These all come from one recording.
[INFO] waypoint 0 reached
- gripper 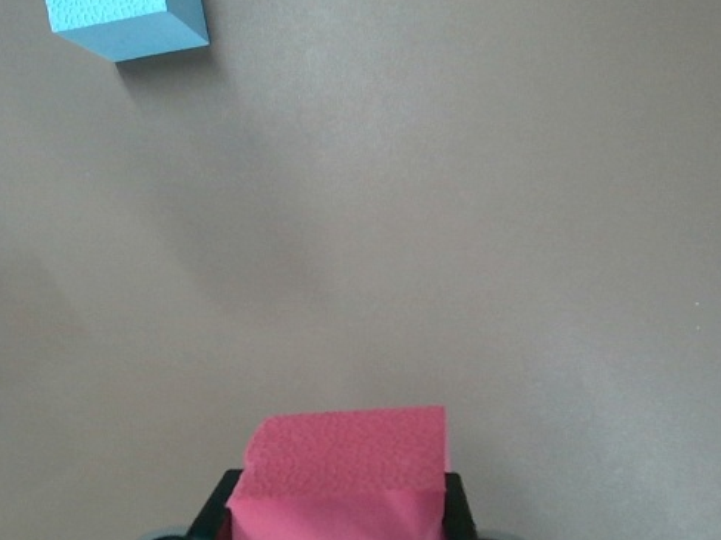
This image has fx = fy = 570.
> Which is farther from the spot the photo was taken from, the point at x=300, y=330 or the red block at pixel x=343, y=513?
The point at x=300, y=330.
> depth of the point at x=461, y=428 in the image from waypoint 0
13.8 in.
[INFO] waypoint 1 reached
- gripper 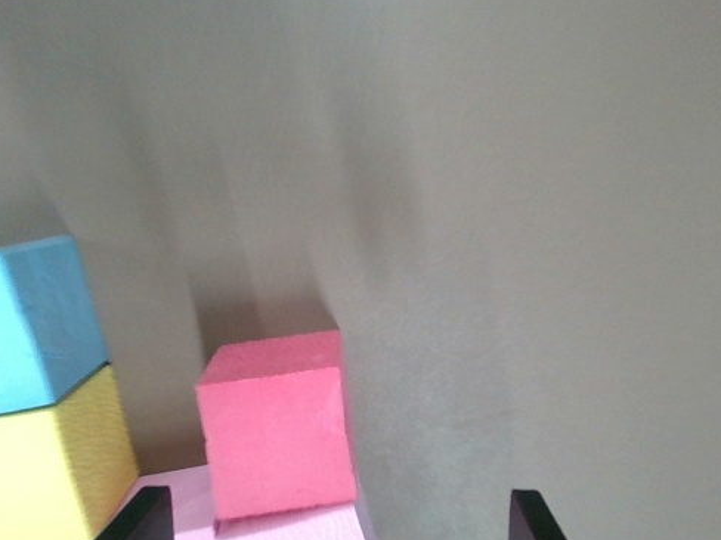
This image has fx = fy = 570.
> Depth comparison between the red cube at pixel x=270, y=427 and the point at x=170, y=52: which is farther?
The point at x=170, y=52.
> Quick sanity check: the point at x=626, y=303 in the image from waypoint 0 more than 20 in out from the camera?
No.
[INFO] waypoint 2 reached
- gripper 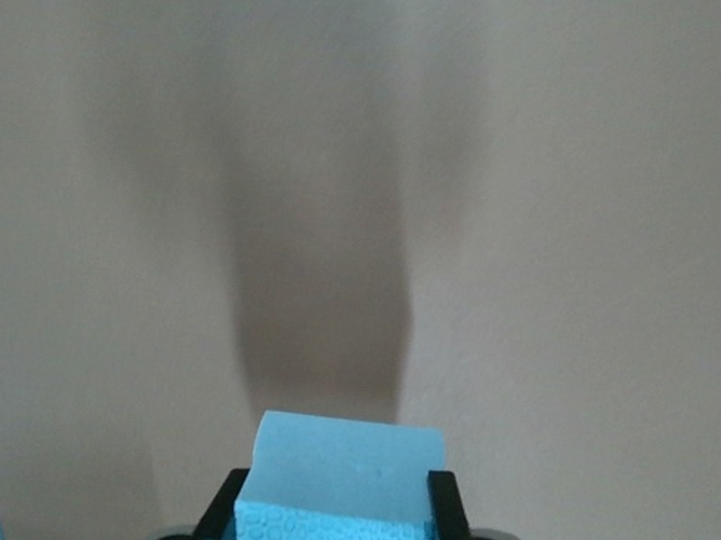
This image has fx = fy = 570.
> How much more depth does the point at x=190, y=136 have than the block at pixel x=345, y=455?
2.1 in.
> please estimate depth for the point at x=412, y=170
8.5 in.
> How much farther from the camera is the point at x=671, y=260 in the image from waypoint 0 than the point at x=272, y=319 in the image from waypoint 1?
2.1 in.
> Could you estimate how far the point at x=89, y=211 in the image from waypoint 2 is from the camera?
8.8 in.
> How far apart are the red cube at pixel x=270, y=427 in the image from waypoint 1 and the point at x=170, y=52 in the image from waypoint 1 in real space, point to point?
6.6 in.
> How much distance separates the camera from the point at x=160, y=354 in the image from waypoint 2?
9.3 in.
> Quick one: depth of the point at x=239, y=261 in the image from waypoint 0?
13.9 in.
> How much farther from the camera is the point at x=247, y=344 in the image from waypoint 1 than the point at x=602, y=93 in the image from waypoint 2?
2.5 in.
